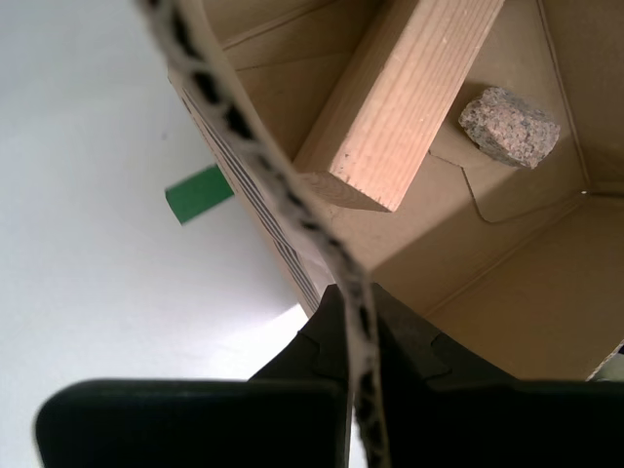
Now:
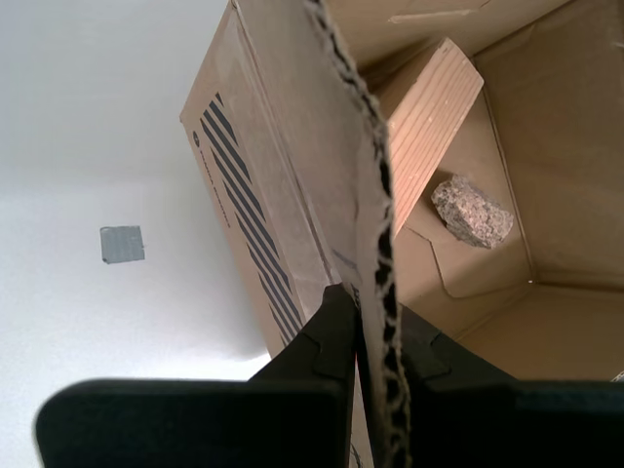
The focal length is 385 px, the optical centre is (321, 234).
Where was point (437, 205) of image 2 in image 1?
[466, 128]
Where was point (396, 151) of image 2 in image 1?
[402, 91]
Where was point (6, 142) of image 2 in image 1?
out of view
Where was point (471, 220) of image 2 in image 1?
[506, 142]
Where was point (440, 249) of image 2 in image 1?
[473, 174]
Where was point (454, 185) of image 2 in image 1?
[485, 104]
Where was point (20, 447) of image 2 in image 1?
hidden
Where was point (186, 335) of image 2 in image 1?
[218, 298]
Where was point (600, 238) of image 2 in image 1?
out of view
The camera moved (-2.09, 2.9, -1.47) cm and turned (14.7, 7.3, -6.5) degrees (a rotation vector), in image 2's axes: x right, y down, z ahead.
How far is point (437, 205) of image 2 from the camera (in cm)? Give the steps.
Match in image 1: (466, 128)
Lens distortion: small
Without the rotation = (466, 128) rotated by (-14.7, -7.3, 6.5) degrees = (413, 244)
Parallax in y = 244 − 205 = 39 px
Pixels from centre = 244 − 234 = 10 px
Depth = (focal length × move down − pixels from centre × move ahead) / parallax = (385 × 2.9 − 10 × (-1.47)) / 39 = (1116.5 − (-14.7)) / 39 = 1131.2 / 39 = 29.0 cm
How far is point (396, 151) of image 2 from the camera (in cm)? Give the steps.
Match in image 1: (402, 91)
Lens distortion: small
Without the rotation = (402, 91) rotated by (-14.7, -7.3, 6.5) degrees = (358, 204)
Parallax in y = 204 − 151 = 53 px
Pixels from centre = 204 − 234 = -30 px
Depth = (focal length × move down − pixels from centre × move ahead) / parallax = (385 × 2.9 − (-30) × (-1.47)) / 53 = (1116.5 − 44.1) / 53 = 1072.4 / 53 = 20.2 cm
